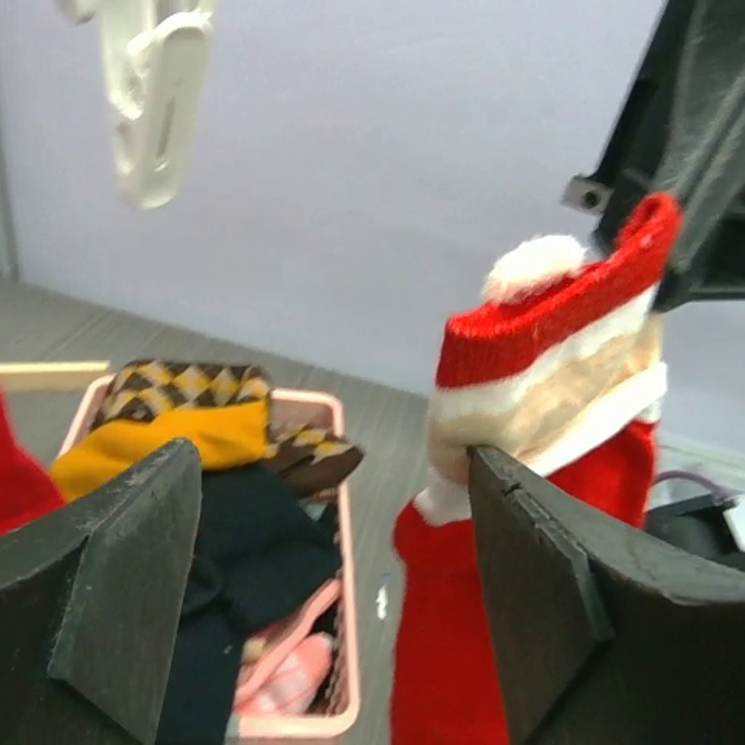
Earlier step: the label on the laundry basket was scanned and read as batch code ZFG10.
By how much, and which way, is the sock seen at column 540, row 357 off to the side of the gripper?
right: 4.1 centimetres
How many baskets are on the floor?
There is one basket on the floor.
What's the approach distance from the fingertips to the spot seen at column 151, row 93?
7.1 centimetres
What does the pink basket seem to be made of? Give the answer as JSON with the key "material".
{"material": "plastic"}
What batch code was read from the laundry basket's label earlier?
The batch code read earlier was ZFG10.
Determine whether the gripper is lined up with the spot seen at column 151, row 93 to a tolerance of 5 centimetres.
no
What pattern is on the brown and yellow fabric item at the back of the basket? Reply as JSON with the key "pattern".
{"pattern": "argyle diamonds"}
